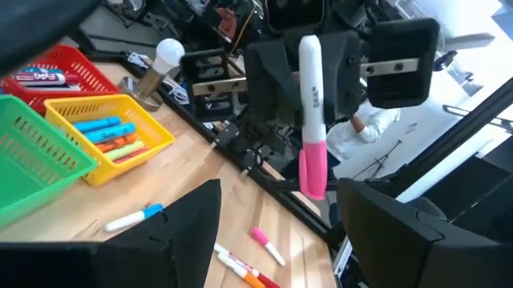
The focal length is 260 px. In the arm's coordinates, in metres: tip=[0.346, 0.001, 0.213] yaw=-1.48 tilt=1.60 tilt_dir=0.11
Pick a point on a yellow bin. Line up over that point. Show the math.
Yellow bin: at (68, 110)
Spot straight below the gripper: below the picture
Offset right in the picture ≈ -0.192 m
Offset up in the picture ≈ 0.226 m
Picture right, in the arm's axes = (cos(yaw), sin(yaw)) = (cos(-1.48), sin(-1.48)) = (0.091, -0.996)
Picture up, in the arm's axes = (-sin(yaw), cos(yaw)) = (0.996, 0.091)
Move = offset right × picture right + offset up × picture up = -0.192 × (0.091, -0.996) + 0.226 × (0.996, 0.091) = (0.208, 0.212) m
Goal = tip + move = (0.346, 0.001) + (0.208, 0.212) = (0.554, 0.213) m
Distance to move = √(0.208² + 0.212²) = 0.297 m
Lined up before the move (within 0.02 m)? 0.297 ≥ 0.02, so no
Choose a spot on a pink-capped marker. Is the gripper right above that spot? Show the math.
Pink-capped marker: at (259, 236)
Spot straight below the gripper: below the picture
Offset right in the picture ≈ 0.157 m
Offset up in the picture ≈ 0.313 m
Picture right, in the arm's axes = (cos(yaw), sin(yaw)) = (cos(-1.48), sin(-1.48)) = (0.091, -0.996)
Picture up, in the arm's axes = (-sin(yaw), cos(yaw)) = (0.996, 0.091)
Move = offset right × picture right + offset up × picture up = 0.157 × (0.091, -0.996) + 0.313 × (0.996, 0.091) = (0.326, -0.128) m
Goal = tip + move = (0.346, 0.001) + (0.326, -0.128) = (0.672, -0.127) m
Distance to move = √(0.326² + (-0.128)²) = 0.350 m
Lined up (within 0.02 m)? 0.350 ≥ 0.02, so no
